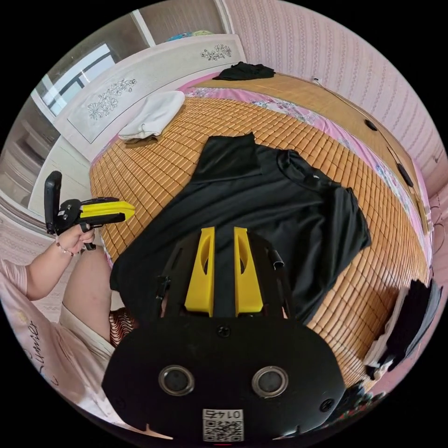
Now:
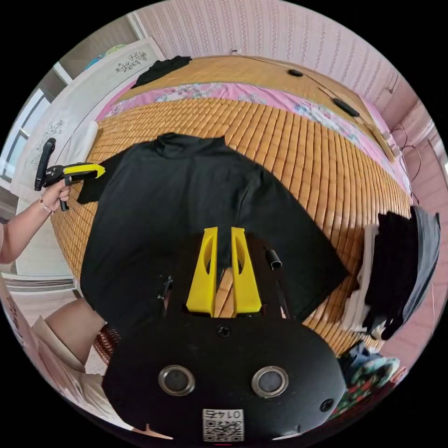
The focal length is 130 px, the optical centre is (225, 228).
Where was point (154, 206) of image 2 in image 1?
[269, 221]
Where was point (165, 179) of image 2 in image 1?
[284, 198]
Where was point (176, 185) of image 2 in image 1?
[296, 209]
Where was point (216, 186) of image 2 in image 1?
[330, 226]
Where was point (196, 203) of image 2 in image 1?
[314, 235]
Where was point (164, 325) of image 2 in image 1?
on the gripper
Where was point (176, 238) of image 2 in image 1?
[290, 262]
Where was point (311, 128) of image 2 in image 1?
[386, 195]
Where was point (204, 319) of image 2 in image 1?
on the gripper
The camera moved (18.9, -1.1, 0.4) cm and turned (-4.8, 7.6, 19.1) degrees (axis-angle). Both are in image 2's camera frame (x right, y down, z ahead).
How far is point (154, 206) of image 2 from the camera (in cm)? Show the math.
In image 1: (269, 221)
Lens distortion: too large to triangulate
Depth ≈ 24.7 cm
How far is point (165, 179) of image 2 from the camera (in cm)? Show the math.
In image 1: (284, 198)
Lens distortion: too large to triangulate
Depth ≈ 25.5 cm
